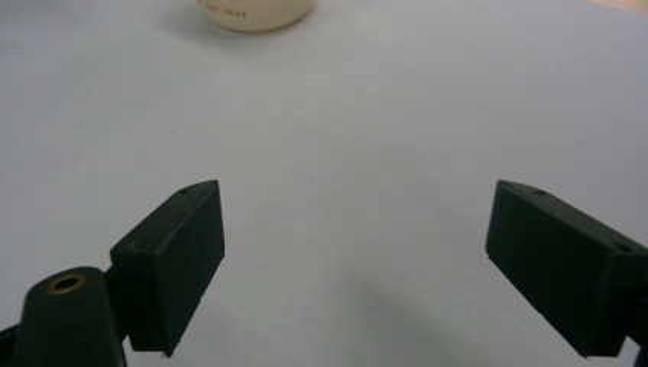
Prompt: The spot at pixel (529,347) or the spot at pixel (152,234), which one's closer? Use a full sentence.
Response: Of the spot at pixel (529,347) and the spot at pixel (152,234), the one nearer the lens is the spot at pixel (152,234).

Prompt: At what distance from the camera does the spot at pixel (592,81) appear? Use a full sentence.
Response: The camera is separated from the spot at pixel (592,81) by 22.2cm.

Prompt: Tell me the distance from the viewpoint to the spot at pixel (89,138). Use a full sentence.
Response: In camera coordinates, the spot at pixel (89,138) has a depth of 20.7cm.

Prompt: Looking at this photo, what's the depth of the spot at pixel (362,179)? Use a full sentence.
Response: The z-distance from the camera to the spot at pixel (362,179) is 18.2cm.

